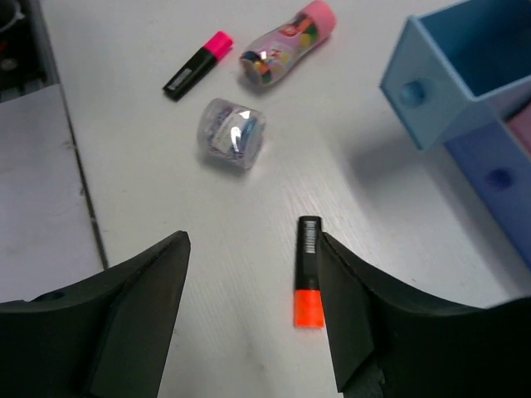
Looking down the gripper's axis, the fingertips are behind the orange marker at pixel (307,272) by 6.1 centimetres.
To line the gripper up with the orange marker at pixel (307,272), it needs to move 4.5 centimetres right.
